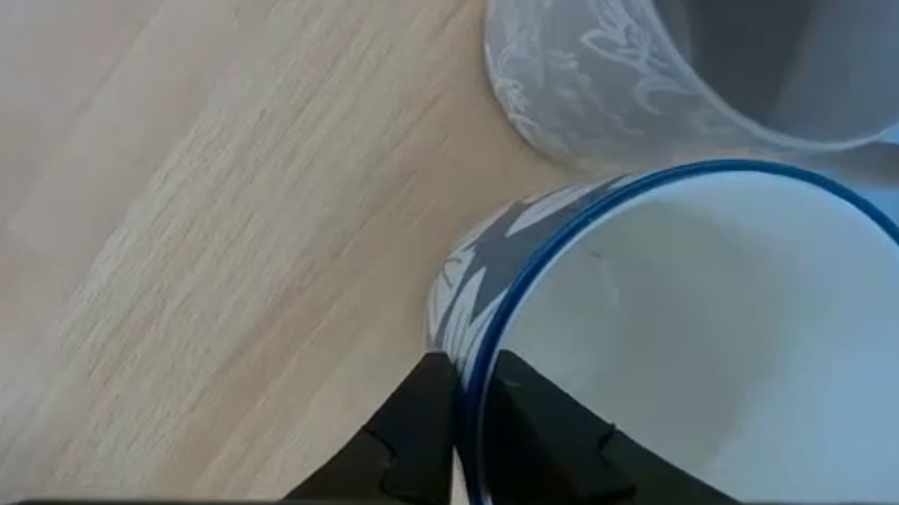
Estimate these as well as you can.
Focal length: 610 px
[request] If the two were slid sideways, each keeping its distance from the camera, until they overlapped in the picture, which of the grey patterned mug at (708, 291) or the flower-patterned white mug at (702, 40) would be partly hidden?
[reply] The flower-patterned white mug
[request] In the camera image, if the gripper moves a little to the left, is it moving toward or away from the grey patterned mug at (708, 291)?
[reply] Away from
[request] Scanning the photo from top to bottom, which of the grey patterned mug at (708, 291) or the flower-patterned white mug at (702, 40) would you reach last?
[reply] The grey patterned mug
